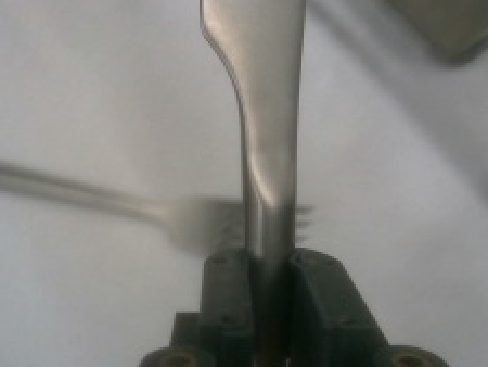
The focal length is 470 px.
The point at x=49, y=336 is 0.000 m above the table.
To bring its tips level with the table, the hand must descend 0.069 m.
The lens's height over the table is 0.180 m.
